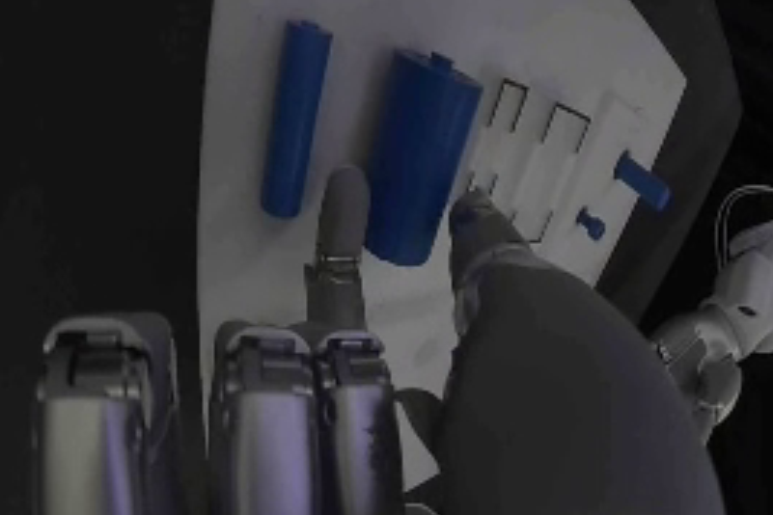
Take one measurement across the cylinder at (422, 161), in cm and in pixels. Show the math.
Actual span ≈ 3.0 cm
Edge pixels: (372, 149), (456, 170)
Span in the image = sqrt((456 - 372)^2 + (170 - 149)^2) = 87 px
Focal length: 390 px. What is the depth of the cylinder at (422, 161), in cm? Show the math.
Distance from the camera = focal length * actual span / span in the image = 390 * 3.0 / 87 = 13.4 cm
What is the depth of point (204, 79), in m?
0.102
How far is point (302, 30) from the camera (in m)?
0.098
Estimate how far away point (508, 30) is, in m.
0.155
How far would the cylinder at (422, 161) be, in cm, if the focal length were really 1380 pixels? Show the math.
Distance from the camera = focal length * actual span / span in the image = 1380 * 3.0 / 87 = 47.6 cm
